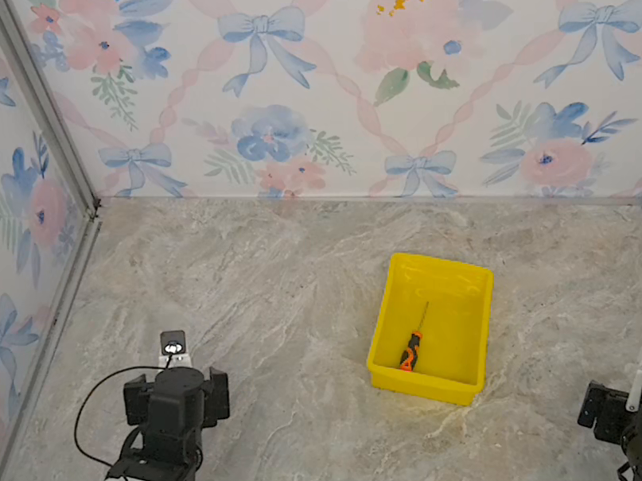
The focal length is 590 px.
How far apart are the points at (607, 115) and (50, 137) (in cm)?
102.9
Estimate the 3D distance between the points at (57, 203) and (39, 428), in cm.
45.2
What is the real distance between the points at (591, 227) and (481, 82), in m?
0.373
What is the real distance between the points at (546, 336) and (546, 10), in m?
0.538
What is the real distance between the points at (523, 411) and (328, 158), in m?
0.596
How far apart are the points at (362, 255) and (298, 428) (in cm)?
36.5
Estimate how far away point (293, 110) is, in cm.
109.9
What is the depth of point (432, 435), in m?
0.916
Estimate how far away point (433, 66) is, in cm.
103.4
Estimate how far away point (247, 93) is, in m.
1.071
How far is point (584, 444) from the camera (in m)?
0.904
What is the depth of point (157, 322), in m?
1.043
